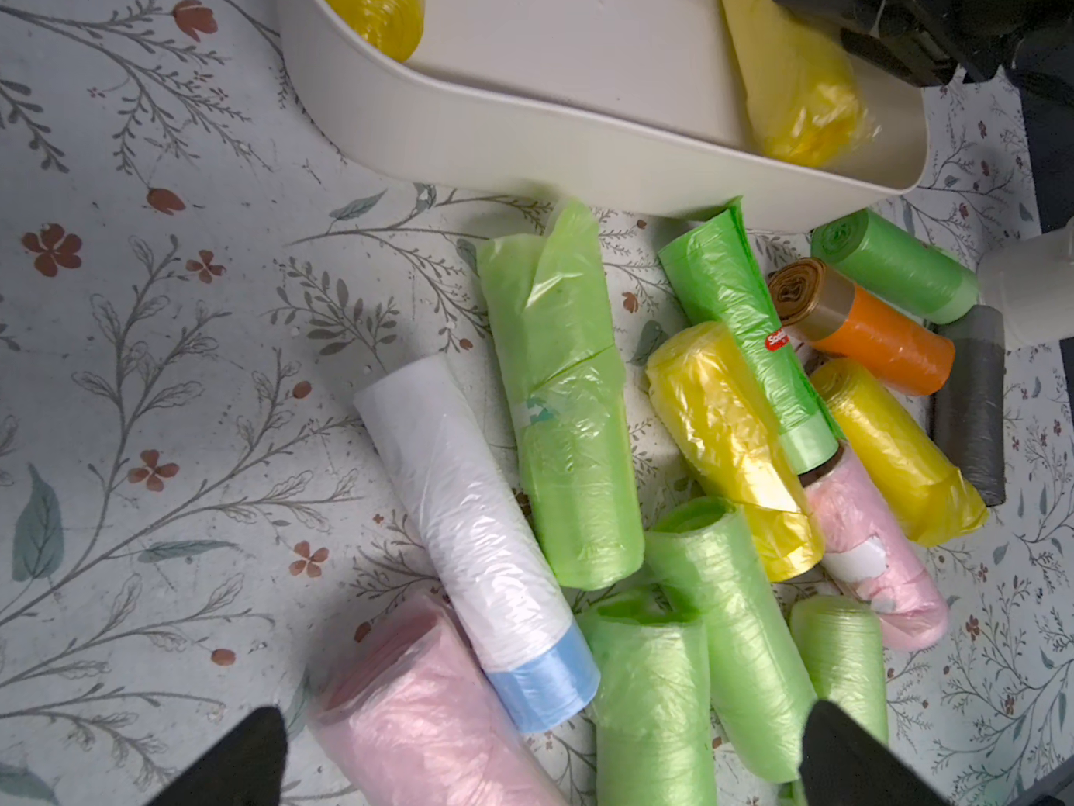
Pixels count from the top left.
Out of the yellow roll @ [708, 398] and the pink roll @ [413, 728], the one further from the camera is the yellow roll.
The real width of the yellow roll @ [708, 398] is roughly 4 centimeters.
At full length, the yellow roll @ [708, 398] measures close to 13 centimeters.
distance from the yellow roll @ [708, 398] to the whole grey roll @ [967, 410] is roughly 27 centimeters
